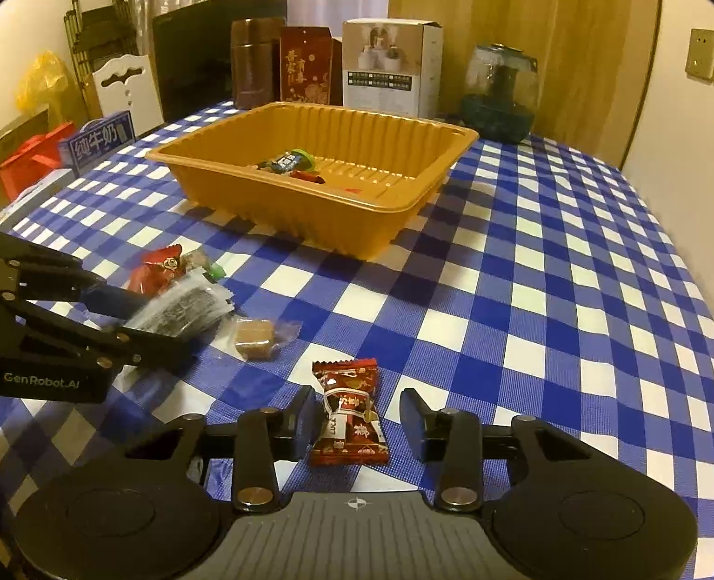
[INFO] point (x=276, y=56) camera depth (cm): 55.0
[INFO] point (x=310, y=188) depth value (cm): 20.6
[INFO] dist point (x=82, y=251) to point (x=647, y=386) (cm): 49.4
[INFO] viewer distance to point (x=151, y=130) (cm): 129.2
